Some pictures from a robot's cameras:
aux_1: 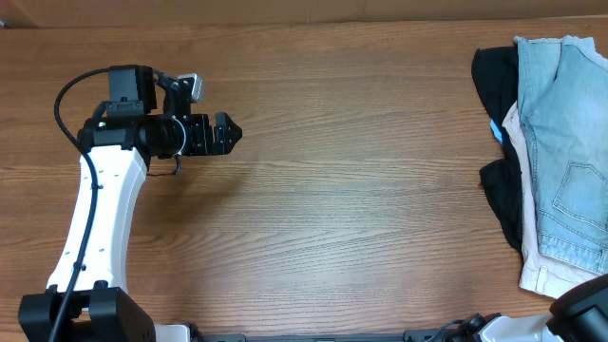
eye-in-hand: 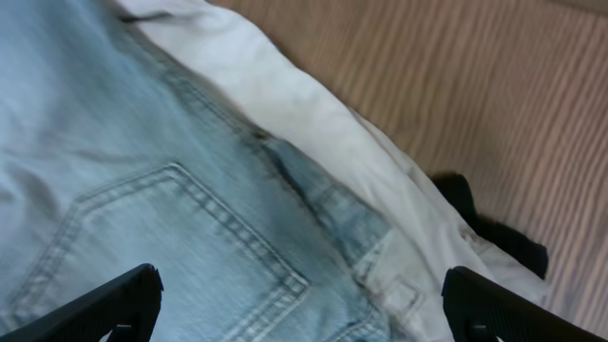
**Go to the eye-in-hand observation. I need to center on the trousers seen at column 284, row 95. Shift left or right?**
left

